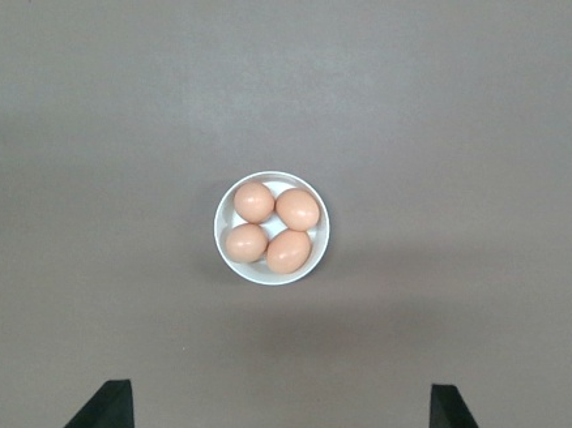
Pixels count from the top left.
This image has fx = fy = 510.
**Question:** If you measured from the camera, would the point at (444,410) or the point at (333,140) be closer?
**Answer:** Looks like the point at (444,410).

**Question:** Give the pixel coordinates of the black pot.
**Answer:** The camera can't see the black pot from here.

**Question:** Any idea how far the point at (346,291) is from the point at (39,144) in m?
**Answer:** ~0.379 meters

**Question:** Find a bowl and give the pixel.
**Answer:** (221,238)

